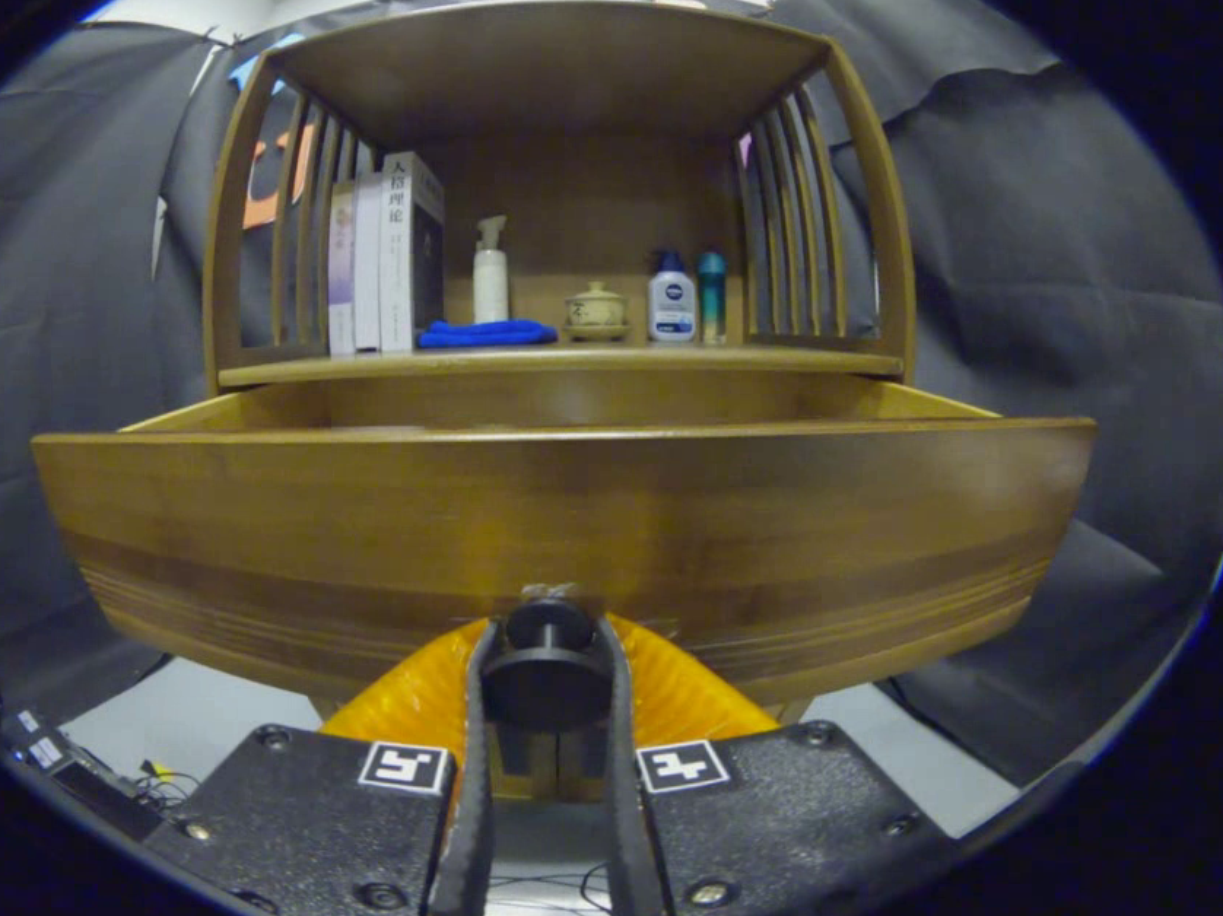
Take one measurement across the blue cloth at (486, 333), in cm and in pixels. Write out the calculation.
Physical span ≈ 14.7 cm
Opposite edges: (420, 335), (555, 332)
Span in the image = √((555 - 420)² + (335 - 332)²) = 135 px
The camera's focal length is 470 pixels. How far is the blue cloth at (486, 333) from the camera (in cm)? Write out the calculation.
Depth = focal length · physical span / span in the image = 470 · 14.7 / 135 = 51.2 cm
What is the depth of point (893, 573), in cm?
14.0
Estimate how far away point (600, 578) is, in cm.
14.1
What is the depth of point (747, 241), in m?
0.552
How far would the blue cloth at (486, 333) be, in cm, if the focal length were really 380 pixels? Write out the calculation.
Depth = focal length · physical span / span in the image = 380 · 14.7 / 135 = 41.4 cm
